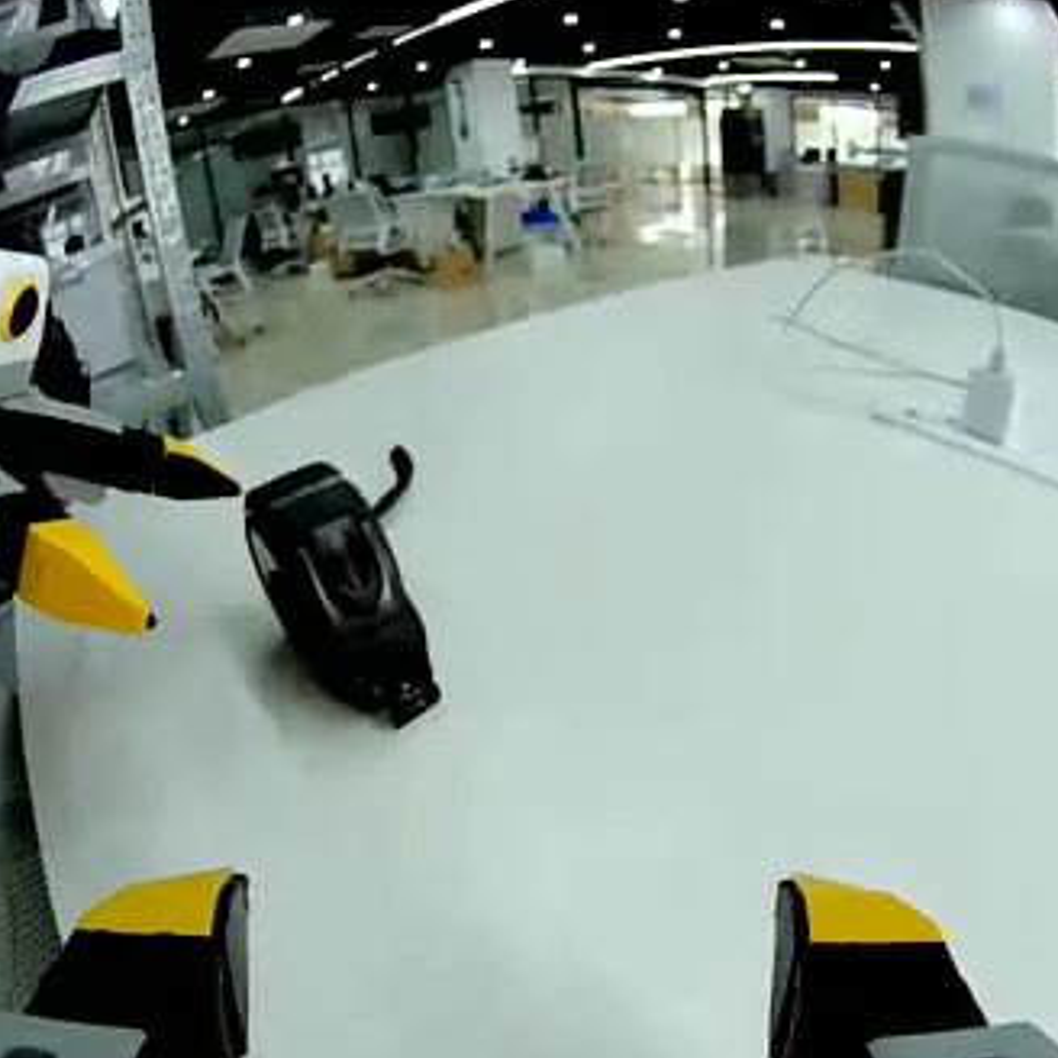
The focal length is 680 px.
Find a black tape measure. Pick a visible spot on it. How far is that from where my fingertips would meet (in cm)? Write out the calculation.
Where the fingertips would meet: pixel (531, 859), depth ≈ 12.5 cm
Black tape measure: pixel (314, 530), depth ≈ 24.8 cm
Ahead = object depth - fingertip depth = 24.8 - 12.5 = 12.3 cm
Right of the fingertips ≈ -7.7 cm
Down from the fingertips ≈ -6.8 cm
Total distance = √(ahead² + right² + down²) = √(12.3² + (-7.7)² + (-6.8)²) = 16.0 cm
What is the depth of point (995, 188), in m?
0.776
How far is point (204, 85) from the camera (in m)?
4.141
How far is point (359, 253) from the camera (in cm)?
442.7
